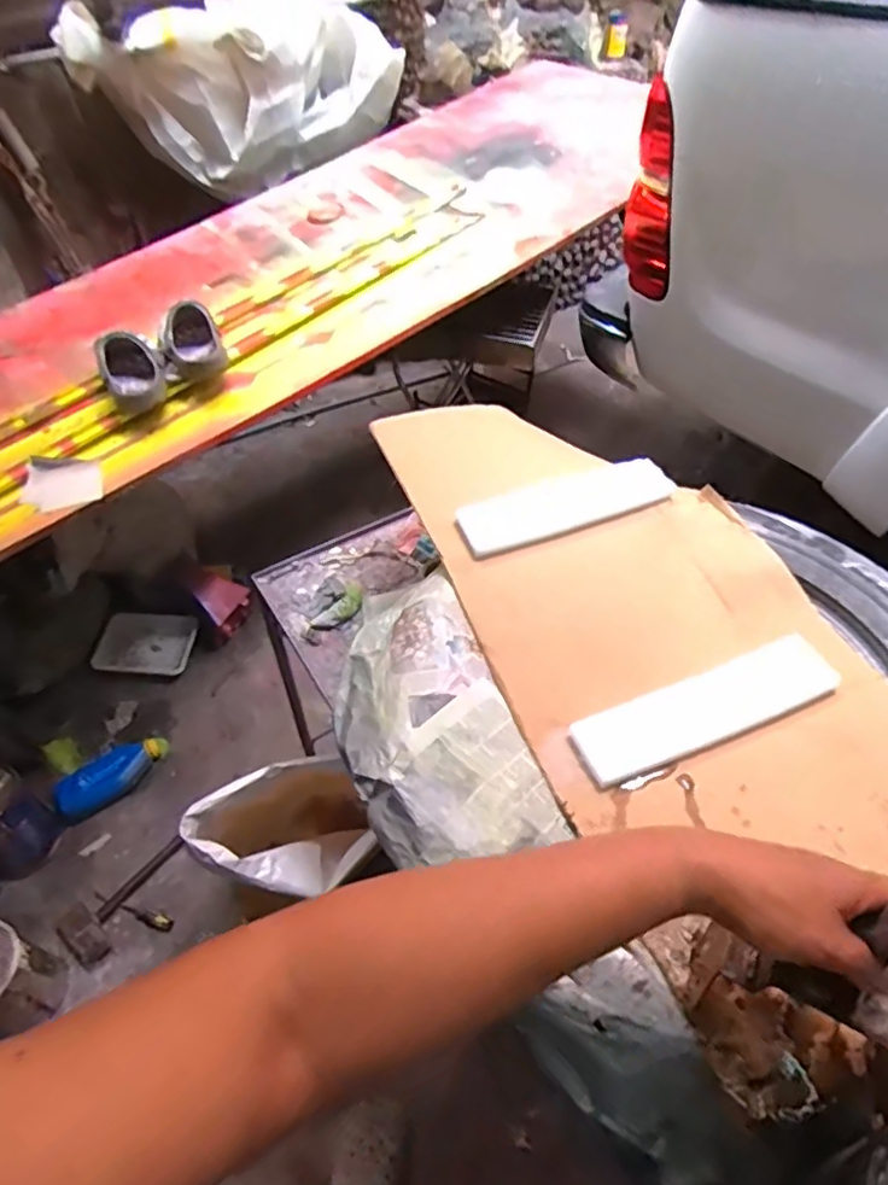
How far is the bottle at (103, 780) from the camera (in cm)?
168.1
